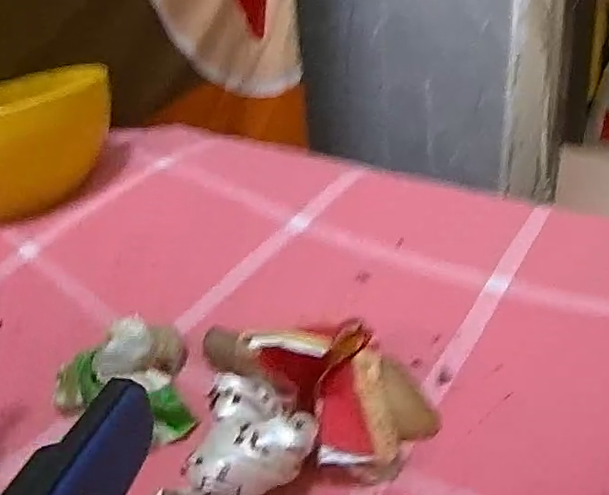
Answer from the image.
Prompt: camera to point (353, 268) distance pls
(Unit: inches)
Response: Approx. 10.0 in.

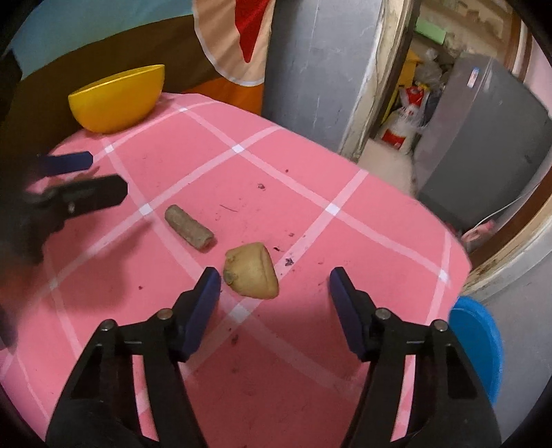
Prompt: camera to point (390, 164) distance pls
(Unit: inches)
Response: Approx. 42.6 in.

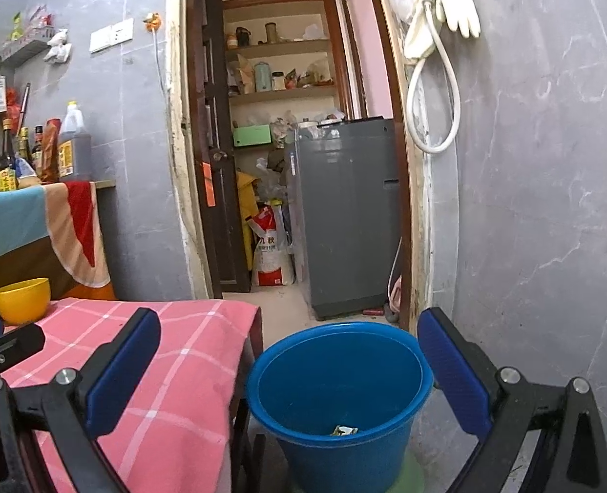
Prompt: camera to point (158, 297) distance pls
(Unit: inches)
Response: Approx. 34.7 in.

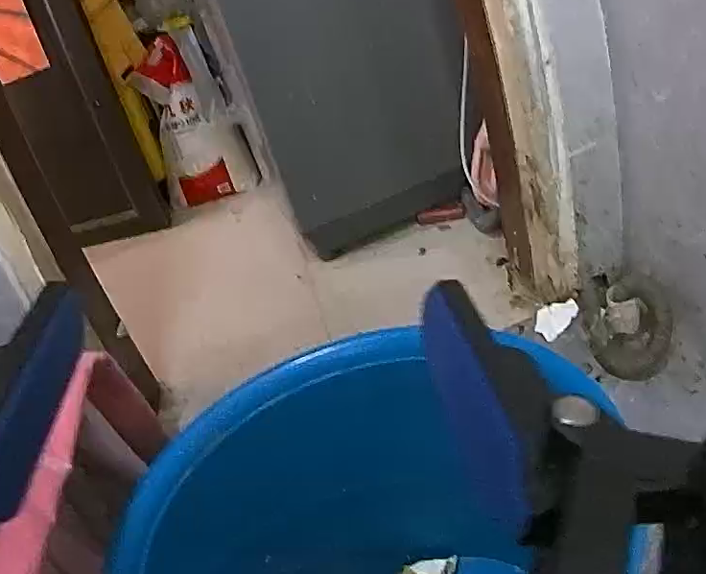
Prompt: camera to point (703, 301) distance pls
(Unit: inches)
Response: Approx. 27.5 in.

